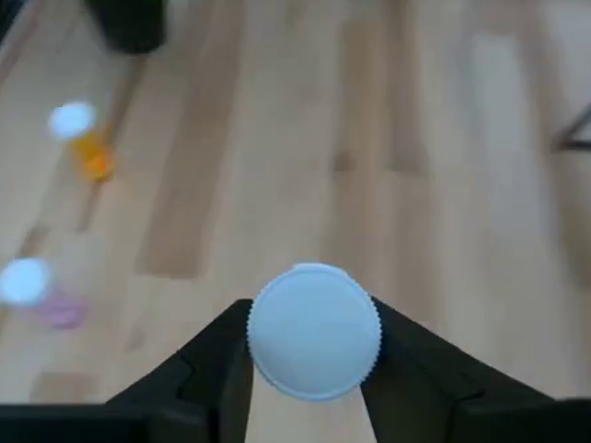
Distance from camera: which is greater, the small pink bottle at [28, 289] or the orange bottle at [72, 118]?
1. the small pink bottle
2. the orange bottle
2

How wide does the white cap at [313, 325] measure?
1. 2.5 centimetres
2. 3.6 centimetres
1

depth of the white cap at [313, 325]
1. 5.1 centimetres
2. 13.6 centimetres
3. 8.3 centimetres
3

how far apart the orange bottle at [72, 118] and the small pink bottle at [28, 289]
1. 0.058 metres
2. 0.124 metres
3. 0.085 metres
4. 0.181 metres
2

